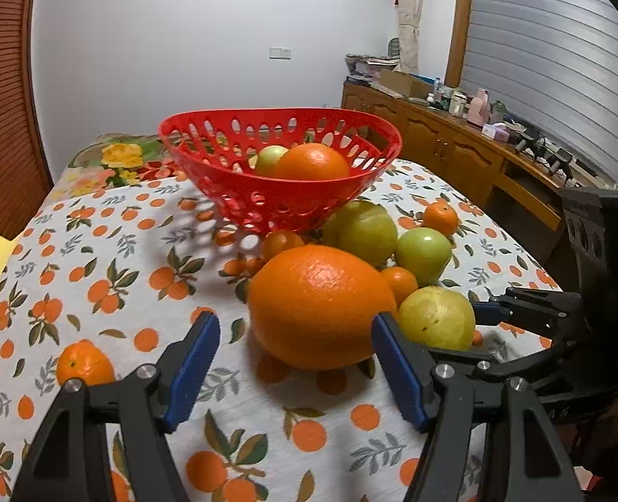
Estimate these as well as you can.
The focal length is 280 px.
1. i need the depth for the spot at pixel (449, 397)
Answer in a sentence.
It's 2.5 inches away.
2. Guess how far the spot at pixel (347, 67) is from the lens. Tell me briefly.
77.3 inches, roughly.
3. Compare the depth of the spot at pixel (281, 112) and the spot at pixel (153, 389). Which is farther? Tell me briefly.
The spot at pixel (281, 112).
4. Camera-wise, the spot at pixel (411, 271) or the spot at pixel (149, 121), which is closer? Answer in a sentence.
The spot at pixel (411, 271) is closest.
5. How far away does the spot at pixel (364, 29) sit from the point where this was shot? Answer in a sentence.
The depth is 68.9 inches.
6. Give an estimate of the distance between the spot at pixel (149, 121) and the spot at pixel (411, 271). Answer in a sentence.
They're about 85.5 inches apart.
